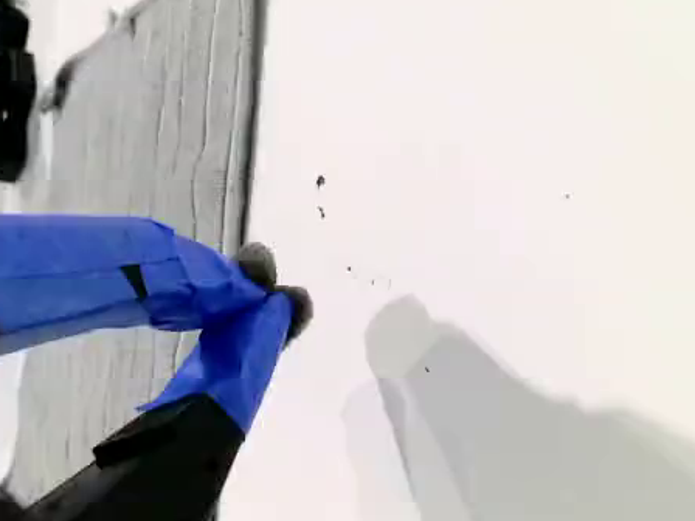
Seen from the camera, the spot at (244, 182) lies at a depth of 20.6 cm.
Measured from the camera, the spot at (621, 368) is 10.6 cm away.
The depth offset of the spot at (213, 166) relative to the spot at (314, 416) is 5.4 cm.
The distance from the camera to the spot at (684, 33) is 10.4 cm.
Ranking the spot at (335, 16) and the spot at (165, 171) by depth, the farther comes out as the spot at (165, 171).
Between the spot at (165, 171) and the spot at (335, 16), the distance is 10.7 cm.
Between the spot at (314, 416) and the spot at (244, 182), the distance is 7.5 cm.
